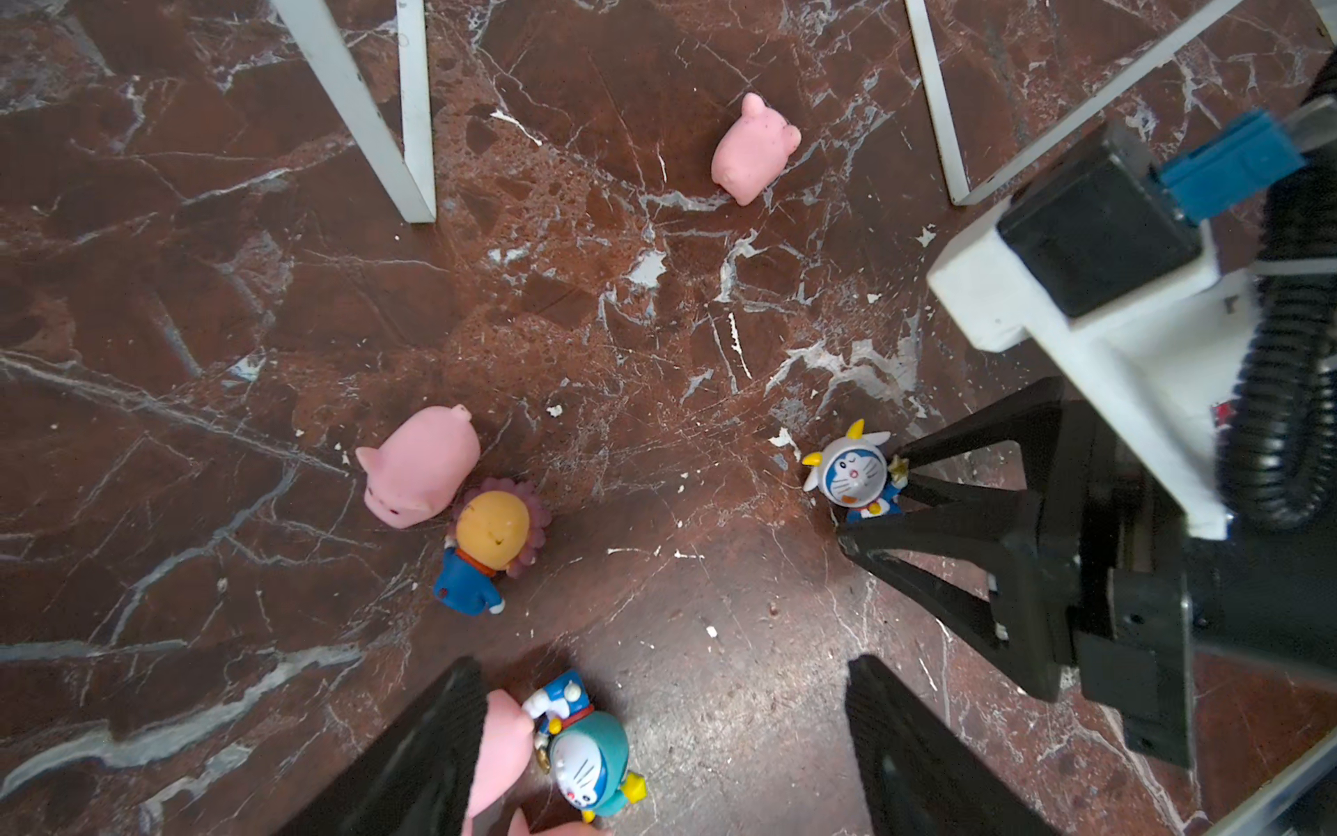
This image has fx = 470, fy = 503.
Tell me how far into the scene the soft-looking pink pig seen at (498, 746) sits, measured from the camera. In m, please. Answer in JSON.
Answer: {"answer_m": 0.165}
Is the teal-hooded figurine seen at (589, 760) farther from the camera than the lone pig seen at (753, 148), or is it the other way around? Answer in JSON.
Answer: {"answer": "lone pig"}
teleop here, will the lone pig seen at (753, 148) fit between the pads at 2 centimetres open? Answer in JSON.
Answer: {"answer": false}
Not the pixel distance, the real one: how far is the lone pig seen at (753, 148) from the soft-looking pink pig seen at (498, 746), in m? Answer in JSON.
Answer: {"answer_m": 0.254}
